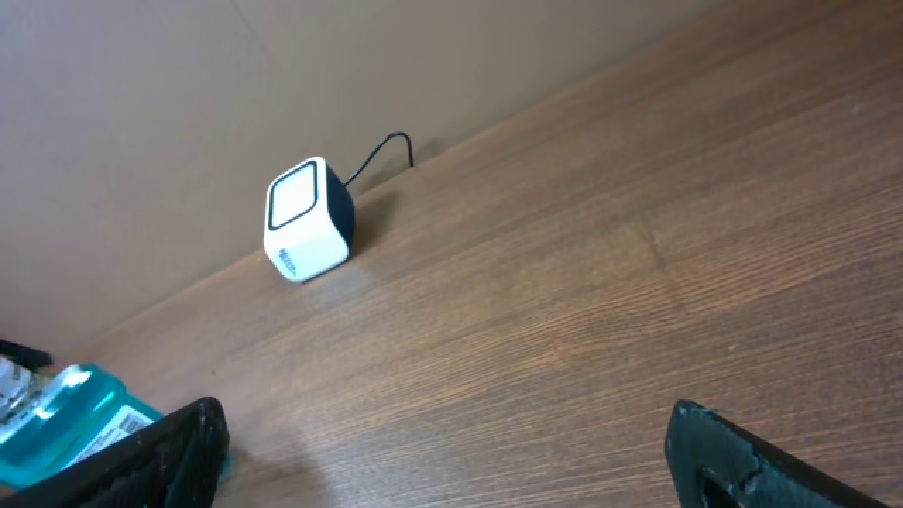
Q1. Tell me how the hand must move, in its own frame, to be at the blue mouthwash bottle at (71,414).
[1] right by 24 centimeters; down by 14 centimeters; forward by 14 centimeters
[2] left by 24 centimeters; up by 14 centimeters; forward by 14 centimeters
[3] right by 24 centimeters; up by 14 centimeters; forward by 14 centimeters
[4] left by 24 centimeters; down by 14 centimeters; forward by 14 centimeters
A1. [4]

